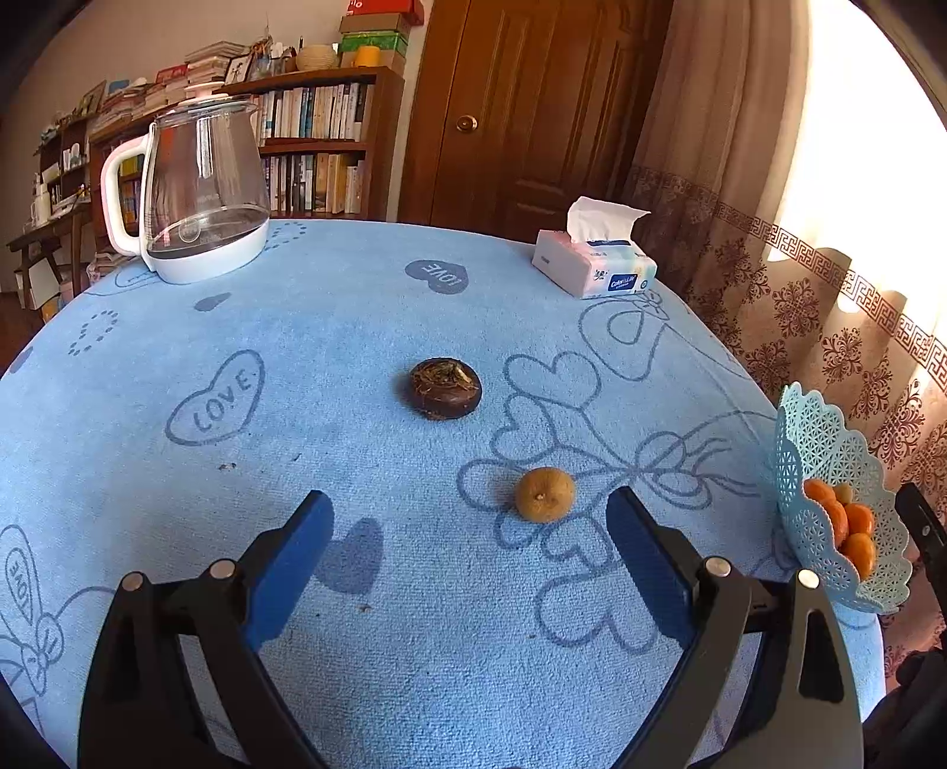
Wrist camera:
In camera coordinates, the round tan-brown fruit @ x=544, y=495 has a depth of 154 mm.
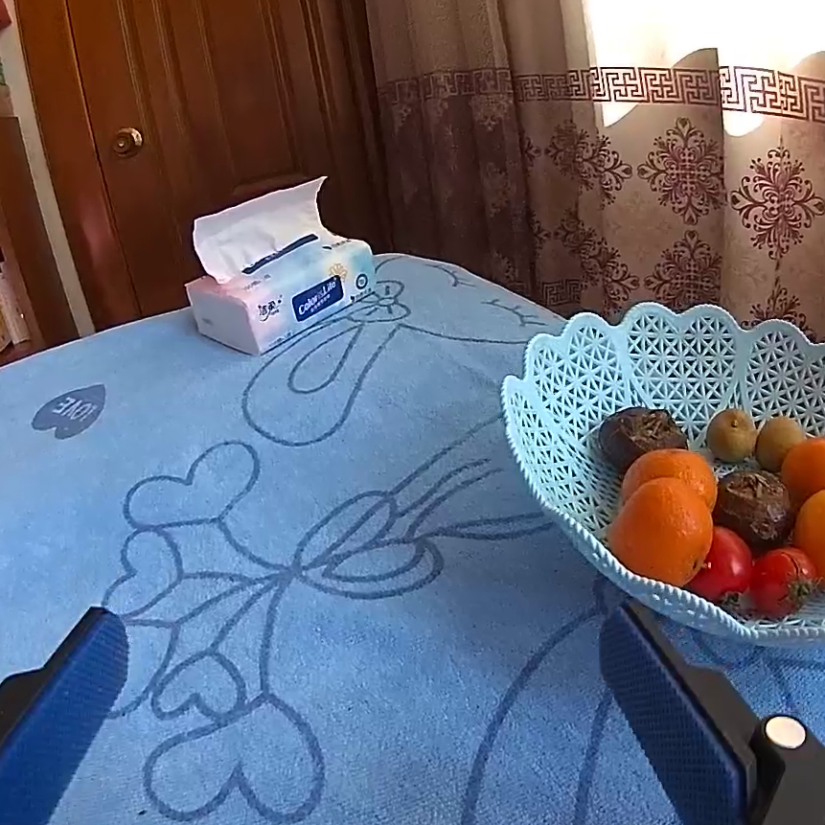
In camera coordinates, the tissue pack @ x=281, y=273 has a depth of 419 mm.
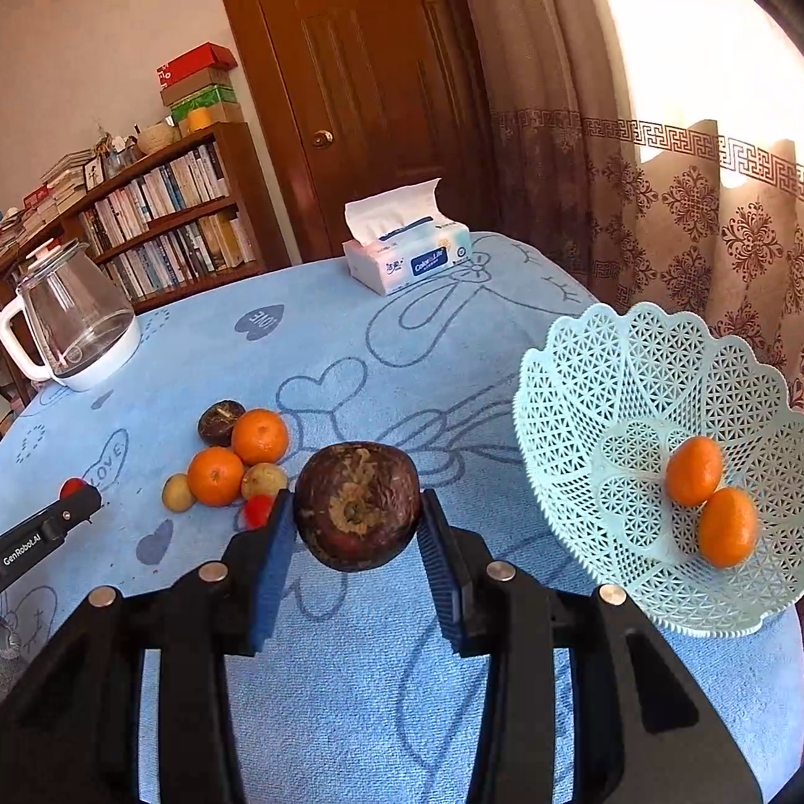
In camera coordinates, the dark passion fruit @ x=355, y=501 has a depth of 108 mm.
